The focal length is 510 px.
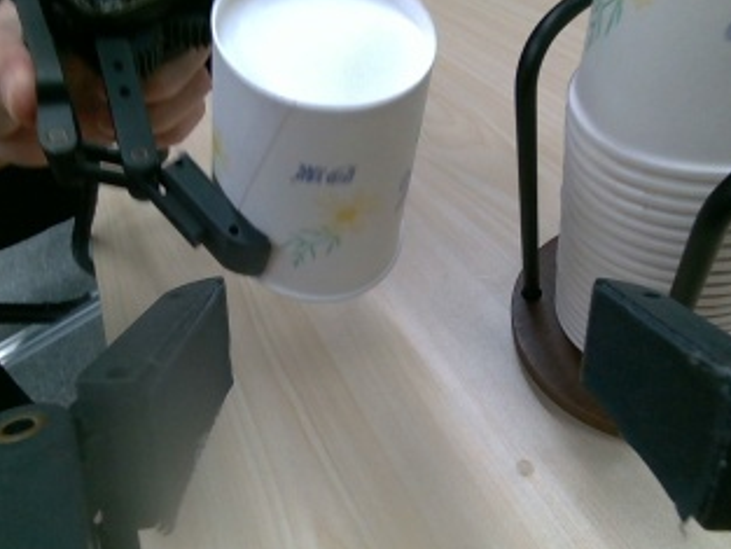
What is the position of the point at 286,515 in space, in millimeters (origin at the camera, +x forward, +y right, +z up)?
(203, -32, -97)

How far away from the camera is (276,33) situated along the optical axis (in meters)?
0.119

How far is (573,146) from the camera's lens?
0.148m

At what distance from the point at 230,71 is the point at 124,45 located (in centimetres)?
7.4

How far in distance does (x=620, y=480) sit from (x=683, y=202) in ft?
0.354

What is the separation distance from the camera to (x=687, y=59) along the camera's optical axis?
106 mm

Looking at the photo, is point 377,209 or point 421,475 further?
point 421,475

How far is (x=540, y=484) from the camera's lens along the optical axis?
187mm

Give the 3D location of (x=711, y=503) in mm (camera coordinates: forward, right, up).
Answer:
(68, 46, -31)

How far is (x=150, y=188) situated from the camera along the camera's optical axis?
0.496 ft

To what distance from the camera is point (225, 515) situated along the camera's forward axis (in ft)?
0.685

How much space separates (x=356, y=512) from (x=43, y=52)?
0.620ft

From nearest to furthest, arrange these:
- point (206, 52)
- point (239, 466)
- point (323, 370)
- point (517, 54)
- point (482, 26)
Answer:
point (206, 52) → point (239, 466) → point (323, 370) → point (517, 54) → point (482, 26)

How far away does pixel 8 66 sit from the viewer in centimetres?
15.2

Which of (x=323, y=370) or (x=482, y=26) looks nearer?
(x=323, y=370)

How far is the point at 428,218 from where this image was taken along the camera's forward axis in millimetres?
285

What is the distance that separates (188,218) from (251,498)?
0.125 m
